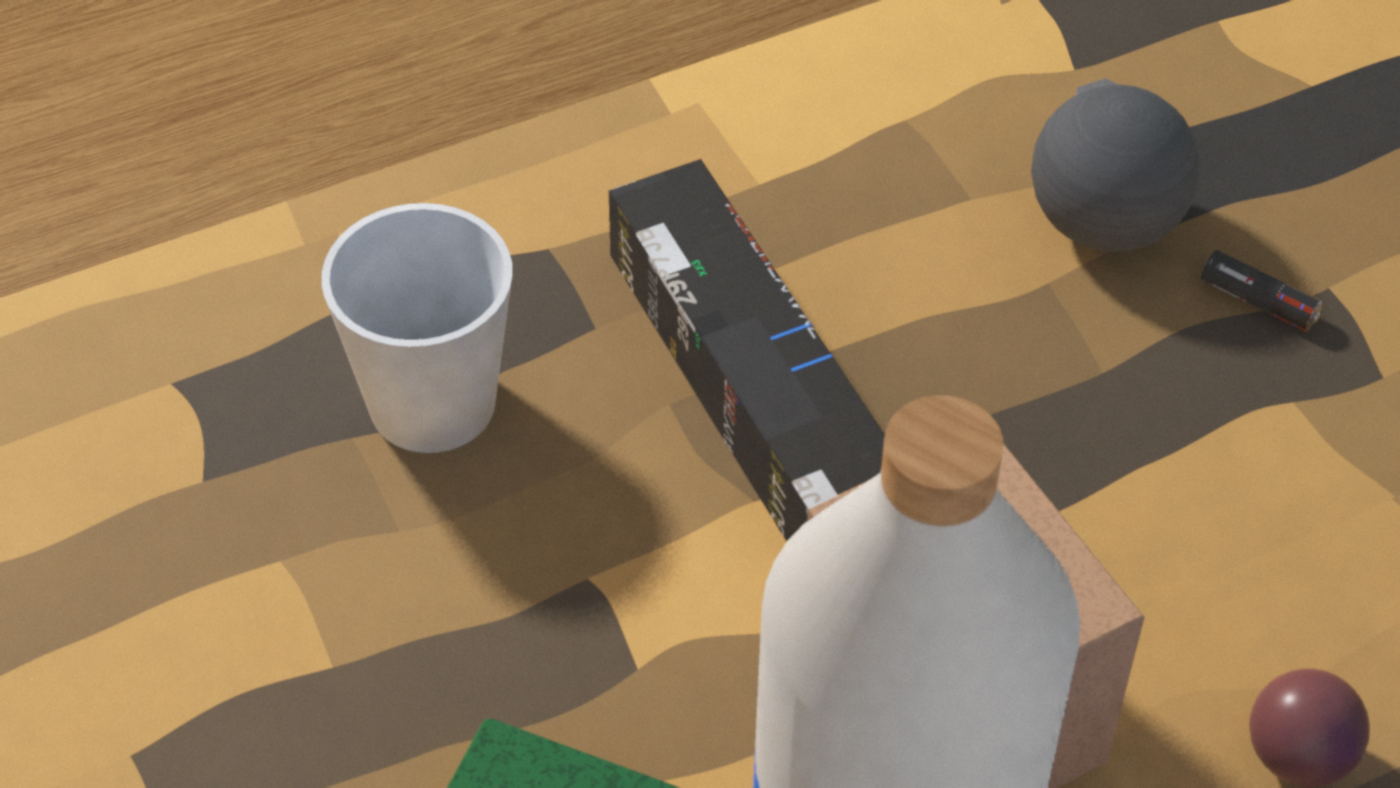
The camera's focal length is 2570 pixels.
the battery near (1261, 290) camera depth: 1078 mm
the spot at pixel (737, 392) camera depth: 1003 mm
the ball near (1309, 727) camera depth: 914 mm
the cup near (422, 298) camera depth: 1043 mm
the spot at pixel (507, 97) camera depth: 2126 mm
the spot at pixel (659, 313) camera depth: 1064 mm
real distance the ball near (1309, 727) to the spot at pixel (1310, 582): 100 mm
